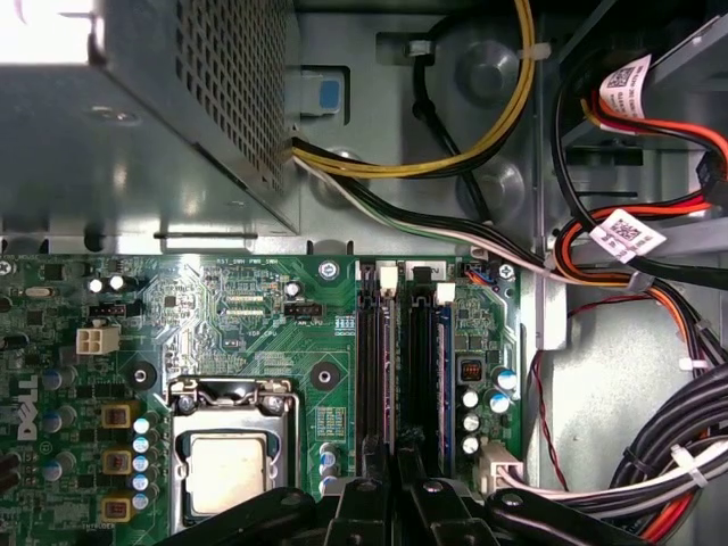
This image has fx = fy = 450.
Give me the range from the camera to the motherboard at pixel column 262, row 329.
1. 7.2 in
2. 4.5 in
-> 1. 7.2 in
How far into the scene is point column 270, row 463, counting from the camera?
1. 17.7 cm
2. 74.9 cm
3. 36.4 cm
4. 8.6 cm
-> 1. 17.7 cm
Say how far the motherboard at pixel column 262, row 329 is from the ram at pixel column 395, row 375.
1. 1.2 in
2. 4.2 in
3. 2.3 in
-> 3. 2.3 in
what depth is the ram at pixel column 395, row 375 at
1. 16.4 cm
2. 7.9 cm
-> 1. 16.4 cm
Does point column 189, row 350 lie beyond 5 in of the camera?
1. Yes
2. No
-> 1. Yes
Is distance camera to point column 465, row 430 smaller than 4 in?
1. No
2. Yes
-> 1. No
